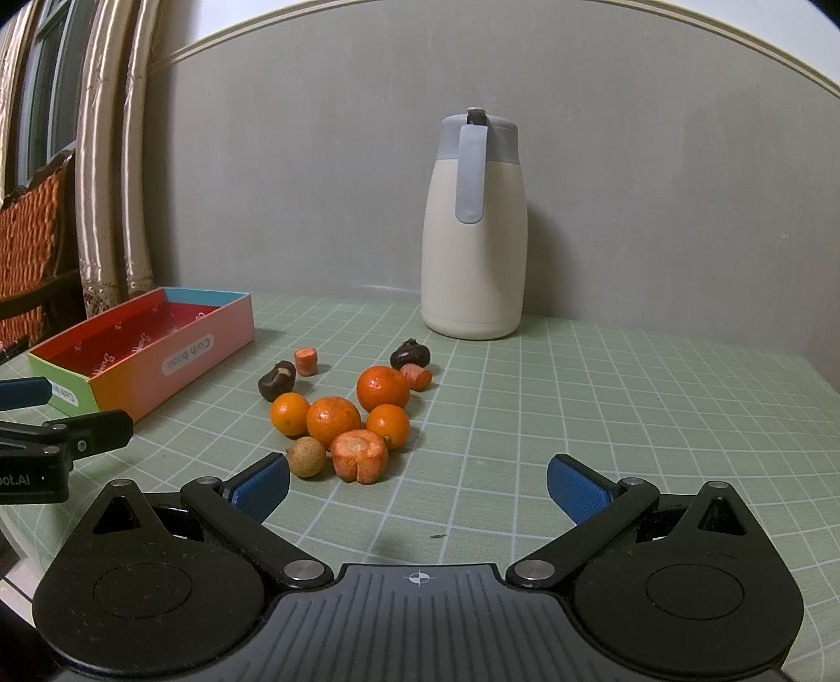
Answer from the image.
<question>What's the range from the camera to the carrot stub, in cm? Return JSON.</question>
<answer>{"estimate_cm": 23.5}</answer>
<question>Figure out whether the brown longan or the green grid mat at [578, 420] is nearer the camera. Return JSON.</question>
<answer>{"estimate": "brown longan"}</answer>
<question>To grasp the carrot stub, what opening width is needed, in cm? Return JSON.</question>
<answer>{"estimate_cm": 3.5}</answer>
